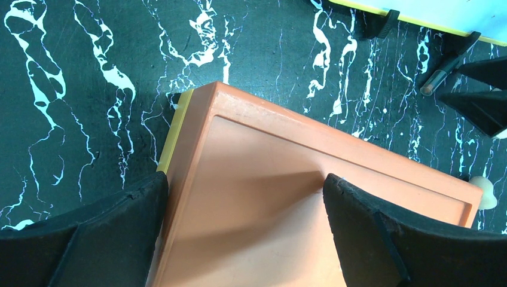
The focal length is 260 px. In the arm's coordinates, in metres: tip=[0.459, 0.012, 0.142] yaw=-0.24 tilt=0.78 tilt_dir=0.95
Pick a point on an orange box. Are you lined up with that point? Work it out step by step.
Orange box: pixel (287, 198)
Spot straight below the gripper: (244, 176)
Error right in the image ≈ 0.020 m
Error up in the image ≈ -0.010 m
Image right, in the arm's axes = (cos(yaw), sin(yaw)) = (cos(-0.24), sin(-0.24)) = (0.971, -0.238)
Image up, in the arm's axes = (-sin(yaw), cos(yaw)) = (0.238, 0.971)
Move = error right · image right + error up · image up = 0.020 · (0.971, -0.238) + (-0.010) · (0.238, 0.971) = (0.017, -0.014) m
New position = tip + move = (0.459, 0.012) + (0.017, -0.014) = (0.476, -0.002) m
Length of the move = √(0.017² + (-0.014)²) = 0.022 m
Lined up (within 0.02 m)? 0.022 ≥ 0.02, so no
